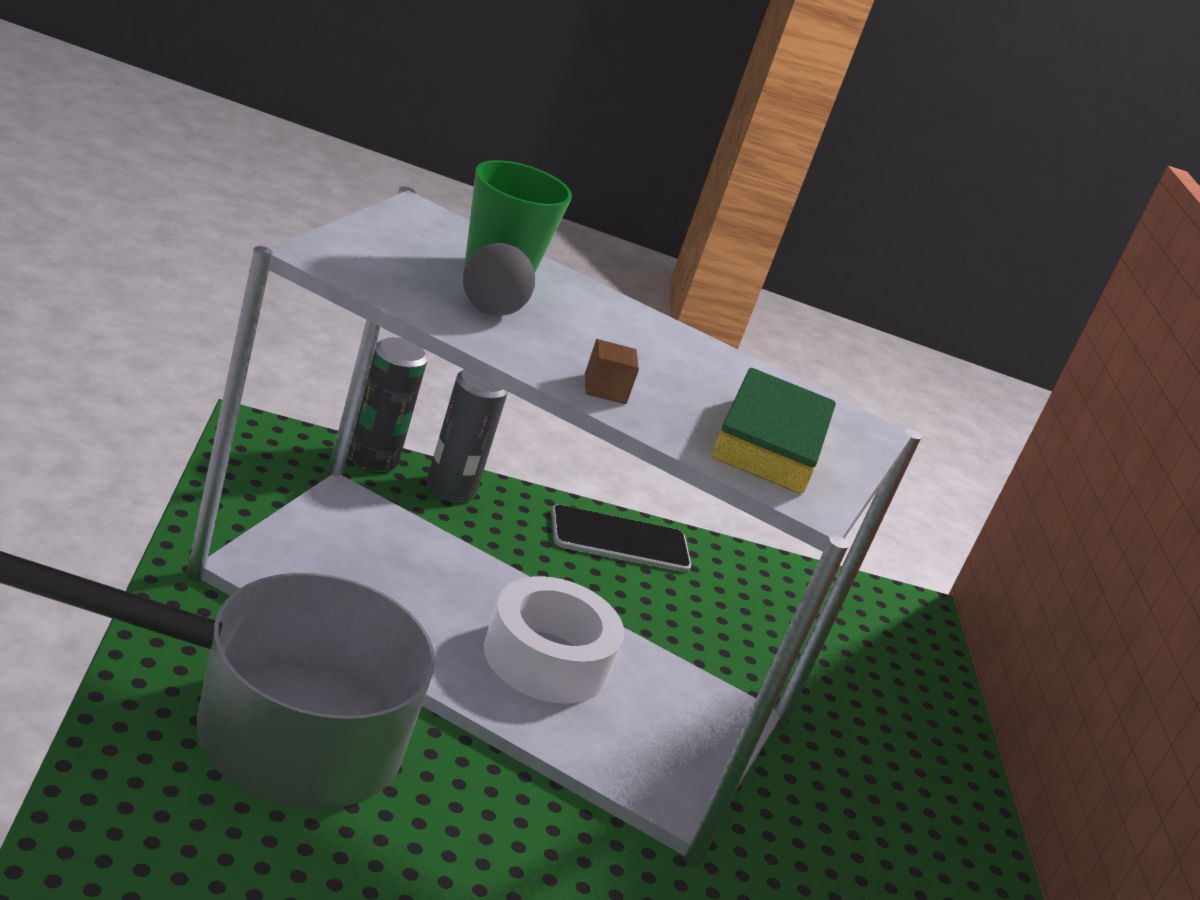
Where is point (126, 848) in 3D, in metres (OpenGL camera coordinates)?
(-0.332, -0.279, -1.095)

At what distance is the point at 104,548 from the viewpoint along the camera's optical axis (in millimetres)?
2559

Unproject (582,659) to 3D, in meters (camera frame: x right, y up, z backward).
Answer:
(-0.015, -0.178, -1.329)

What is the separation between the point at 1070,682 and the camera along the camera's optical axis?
140.0 cm

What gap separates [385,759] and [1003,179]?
329.4cm

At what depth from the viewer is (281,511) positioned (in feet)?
4.80

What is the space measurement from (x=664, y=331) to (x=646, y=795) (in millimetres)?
383

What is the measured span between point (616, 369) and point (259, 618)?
360mm

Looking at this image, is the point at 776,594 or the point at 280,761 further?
the point at 776,594

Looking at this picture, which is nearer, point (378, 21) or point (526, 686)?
point (526, 686)

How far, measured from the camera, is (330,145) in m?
4.29

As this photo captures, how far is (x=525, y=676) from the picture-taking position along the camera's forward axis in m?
1.34

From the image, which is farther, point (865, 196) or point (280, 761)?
point (865, 196)

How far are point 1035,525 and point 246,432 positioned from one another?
31.46 inches

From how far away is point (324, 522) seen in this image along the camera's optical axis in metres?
1.47

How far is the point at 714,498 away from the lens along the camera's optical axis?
3.29m

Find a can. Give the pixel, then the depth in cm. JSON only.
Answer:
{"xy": [387, 404], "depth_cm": 154.5}

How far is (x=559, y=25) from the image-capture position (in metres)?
4.11

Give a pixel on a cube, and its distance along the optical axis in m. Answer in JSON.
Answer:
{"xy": [611, 371], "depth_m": 1.159}
